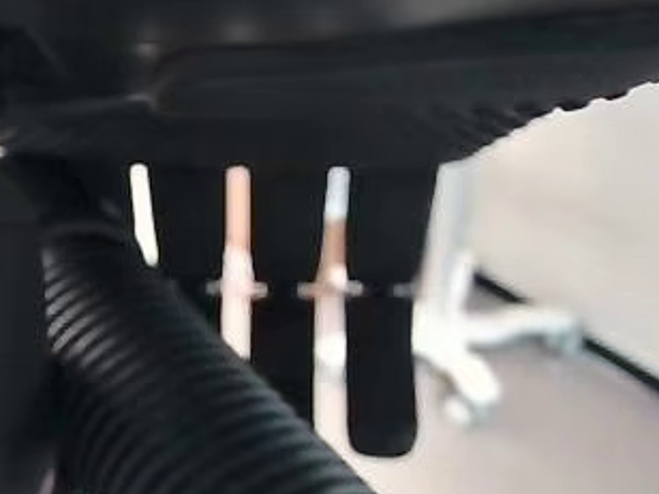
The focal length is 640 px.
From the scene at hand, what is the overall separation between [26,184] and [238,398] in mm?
38

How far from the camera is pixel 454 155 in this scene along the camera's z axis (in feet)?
0.31

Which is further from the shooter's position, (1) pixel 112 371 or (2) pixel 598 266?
(2) pixel 598 266

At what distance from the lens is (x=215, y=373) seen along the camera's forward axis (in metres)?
0.07

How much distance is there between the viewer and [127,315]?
0.08 m

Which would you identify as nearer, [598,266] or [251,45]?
[251,45]

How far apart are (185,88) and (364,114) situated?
0.067ft

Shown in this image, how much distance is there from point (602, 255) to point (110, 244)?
3.841 ft

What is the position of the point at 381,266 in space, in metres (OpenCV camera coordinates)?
(0.010, 0.004, 0.130)

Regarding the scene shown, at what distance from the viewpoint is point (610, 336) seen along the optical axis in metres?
1.20

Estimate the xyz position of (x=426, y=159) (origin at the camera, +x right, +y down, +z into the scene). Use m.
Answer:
(0.012, -0.011, 0.092)

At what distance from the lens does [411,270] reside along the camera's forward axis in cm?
13.3

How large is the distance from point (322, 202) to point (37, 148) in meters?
0.05

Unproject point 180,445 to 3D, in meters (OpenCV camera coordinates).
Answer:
(-0.016, 0.021, 0.067)

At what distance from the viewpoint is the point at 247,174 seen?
0.10 m

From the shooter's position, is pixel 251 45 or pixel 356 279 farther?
pixel 356 279

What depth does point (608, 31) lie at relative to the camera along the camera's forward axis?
2.58 inches

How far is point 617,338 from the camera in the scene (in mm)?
1196

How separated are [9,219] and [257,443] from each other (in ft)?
0.12

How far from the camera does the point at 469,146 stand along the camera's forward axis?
0.296 feet

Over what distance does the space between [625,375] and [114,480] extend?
4.221 feet

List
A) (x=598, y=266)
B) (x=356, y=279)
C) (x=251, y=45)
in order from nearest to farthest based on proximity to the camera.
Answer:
(x=251, y=45)
(x=356, y=279)
(x=598, y=266)

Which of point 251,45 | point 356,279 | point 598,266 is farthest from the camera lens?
point 598,266
